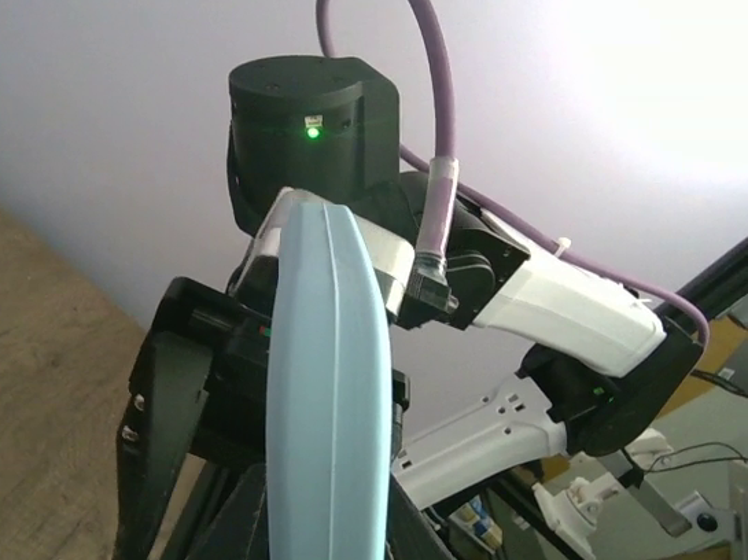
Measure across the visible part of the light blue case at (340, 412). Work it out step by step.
Actual size: about 1.5 cm
Opposite edges: (266, 412), (391, 412)
Apparent size = 391 - 266 = 125 px
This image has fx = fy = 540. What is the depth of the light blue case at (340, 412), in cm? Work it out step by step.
Depth = focal length * actual size / apparent size = 540 * 1.5 / 125 = 6.5 cm
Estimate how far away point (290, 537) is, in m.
0.063
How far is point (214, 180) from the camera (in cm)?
70.9
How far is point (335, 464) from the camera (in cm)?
6.3
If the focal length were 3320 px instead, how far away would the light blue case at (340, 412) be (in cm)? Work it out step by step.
Depth = focal length * actual size / apparent size = 3320 * 1.5 / 125 = 39.8 cm
